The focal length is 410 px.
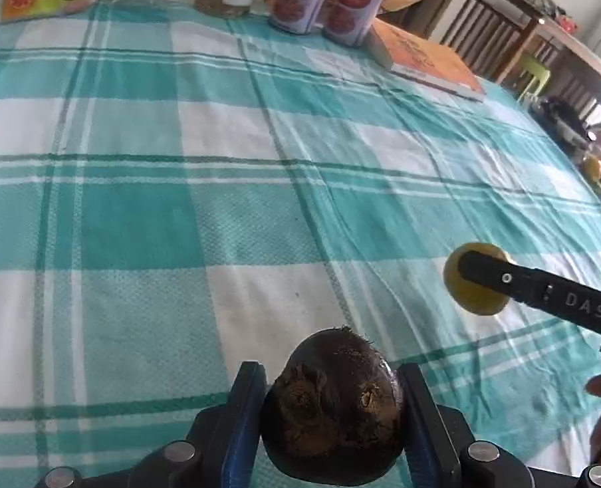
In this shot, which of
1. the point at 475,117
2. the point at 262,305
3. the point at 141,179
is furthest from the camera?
the point at 475,117

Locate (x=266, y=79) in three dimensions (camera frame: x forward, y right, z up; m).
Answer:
(0.404, -0.037, 0.172)

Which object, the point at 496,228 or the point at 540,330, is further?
the point at 496,228

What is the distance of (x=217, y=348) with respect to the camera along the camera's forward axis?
8.13 inches

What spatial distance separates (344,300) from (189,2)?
471mm

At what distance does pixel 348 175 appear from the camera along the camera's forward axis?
34.3cm

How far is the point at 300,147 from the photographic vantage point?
345mm

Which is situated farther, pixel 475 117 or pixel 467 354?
pixel 475 117

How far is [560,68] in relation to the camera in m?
2.67

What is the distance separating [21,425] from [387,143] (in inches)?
15.28

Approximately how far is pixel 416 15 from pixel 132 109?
8.290ft

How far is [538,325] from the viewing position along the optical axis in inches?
12.35

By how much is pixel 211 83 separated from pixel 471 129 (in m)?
0.36

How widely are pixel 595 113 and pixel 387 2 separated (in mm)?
2022

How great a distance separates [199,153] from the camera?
0.972 ft

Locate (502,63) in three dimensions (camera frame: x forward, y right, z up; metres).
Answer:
(1.790, 1.020, 0.951)

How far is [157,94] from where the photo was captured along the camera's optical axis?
0.33 m

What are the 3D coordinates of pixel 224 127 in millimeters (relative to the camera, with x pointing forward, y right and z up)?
(327, -63, 97)

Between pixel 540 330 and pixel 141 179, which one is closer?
pixel 141 179

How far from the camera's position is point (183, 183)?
27.1 centimetres

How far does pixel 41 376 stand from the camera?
6.37 inches

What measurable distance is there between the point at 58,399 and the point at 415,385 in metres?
0.16

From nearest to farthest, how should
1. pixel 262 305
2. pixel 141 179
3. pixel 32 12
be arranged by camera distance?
pixel 262 305 → pixel 141 179 → pixel 32 12
